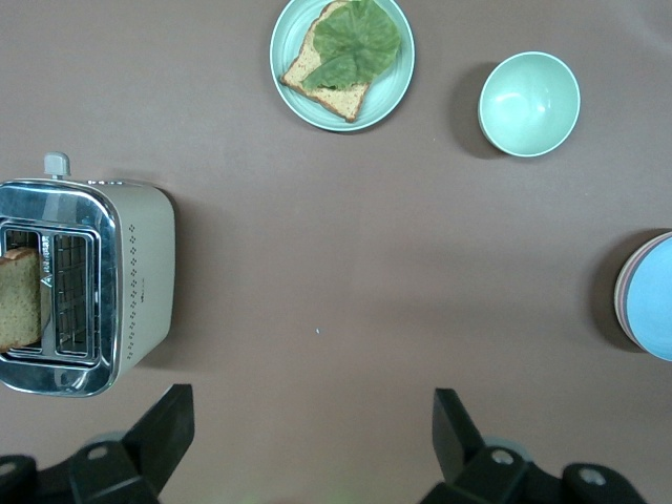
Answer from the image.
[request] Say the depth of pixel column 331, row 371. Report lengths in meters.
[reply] 0.653 meters
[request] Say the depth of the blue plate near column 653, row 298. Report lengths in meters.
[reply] 0.601 meters
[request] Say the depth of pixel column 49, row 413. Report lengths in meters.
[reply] 0.661 meters
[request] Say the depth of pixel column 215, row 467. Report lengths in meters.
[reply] 0.681 meters
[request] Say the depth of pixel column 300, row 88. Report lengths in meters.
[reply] 0.561 meters
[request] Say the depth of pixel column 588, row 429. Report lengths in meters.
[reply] 0.672 meters
